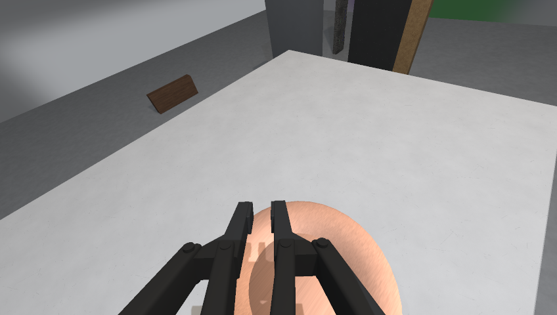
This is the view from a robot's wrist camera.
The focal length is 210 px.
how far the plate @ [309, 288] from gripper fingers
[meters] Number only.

0.246

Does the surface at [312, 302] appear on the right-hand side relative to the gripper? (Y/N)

Y.

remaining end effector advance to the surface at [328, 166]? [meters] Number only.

0.313

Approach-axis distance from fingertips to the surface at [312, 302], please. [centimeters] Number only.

10.0

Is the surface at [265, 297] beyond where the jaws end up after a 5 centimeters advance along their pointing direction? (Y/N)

Y.

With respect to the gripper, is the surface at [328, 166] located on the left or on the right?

right

